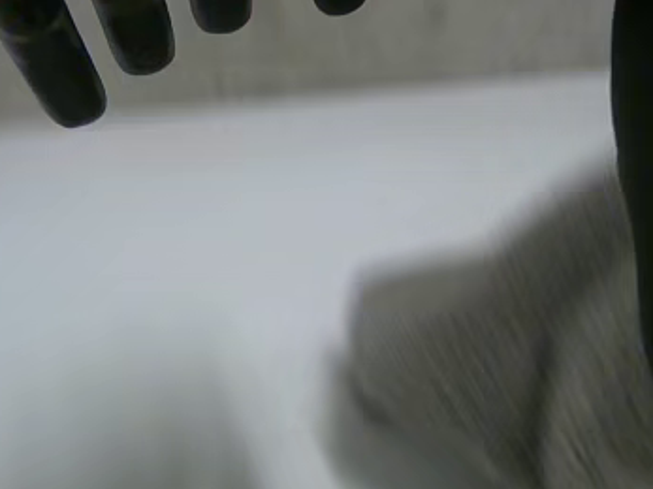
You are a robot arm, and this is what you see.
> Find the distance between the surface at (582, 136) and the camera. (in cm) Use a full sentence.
Looking through the camera, the surface at (582, 136) is about 65.7 centimeters away.
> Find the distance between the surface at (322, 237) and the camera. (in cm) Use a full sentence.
Looking through the camera, the surface at (322, 237) is about 46.9 centimeters away.
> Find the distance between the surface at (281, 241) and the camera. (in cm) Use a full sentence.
Looking through the camera, the surface at (281, 241) is about 46.5 centimeters away.
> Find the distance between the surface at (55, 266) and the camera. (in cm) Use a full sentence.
Looking through the camera, the surface at (55, 266) is about 44.1 centimeters away.
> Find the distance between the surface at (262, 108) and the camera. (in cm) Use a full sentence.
Looking through the camera, the surface at (262, 108) is about 72.5 centimeters away.
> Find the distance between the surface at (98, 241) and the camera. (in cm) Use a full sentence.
Looking through the camera, the surface at (98, 241) is about 46.8 centimeters away.
